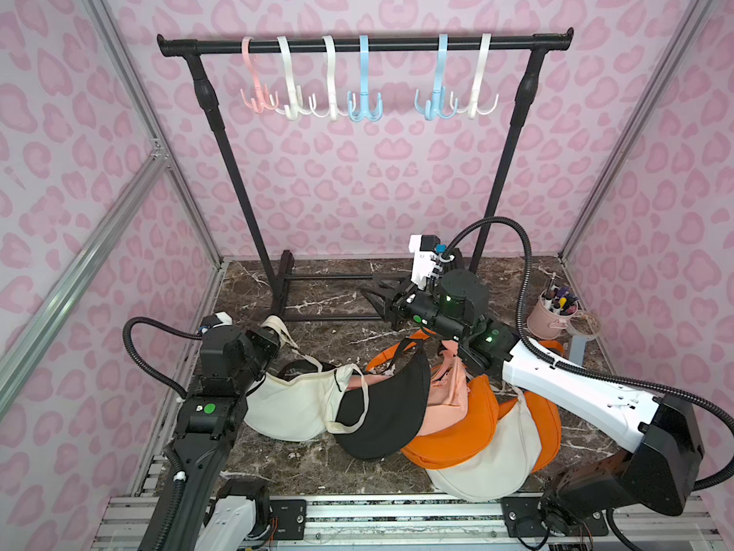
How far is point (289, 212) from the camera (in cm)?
113.5
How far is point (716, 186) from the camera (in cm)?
73.4
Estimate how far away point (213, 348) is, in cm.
53.8
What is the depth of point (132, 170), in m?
0.856
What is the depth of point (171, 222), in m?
1.023
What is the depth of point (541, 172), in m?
1.041
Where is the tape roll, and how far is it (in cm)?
(586, 324), 105.9 cm
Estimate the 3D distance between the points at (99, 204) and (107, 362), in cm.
33.5
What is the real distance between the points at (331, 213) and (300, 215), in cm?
10.0
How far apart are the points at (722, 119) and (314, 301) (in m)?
1.018
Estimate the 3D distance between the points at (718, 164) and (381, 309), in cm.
73.2
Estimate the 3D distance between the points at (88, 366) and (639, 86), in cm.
135.9
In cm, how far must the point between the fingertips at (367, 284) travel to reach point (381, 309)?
6.2
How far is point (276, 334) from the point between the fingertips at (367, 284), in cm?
21.4
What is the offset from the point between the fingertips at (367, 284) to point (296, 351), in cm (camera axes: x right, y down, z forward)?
-14.8, 14.1, 6.8
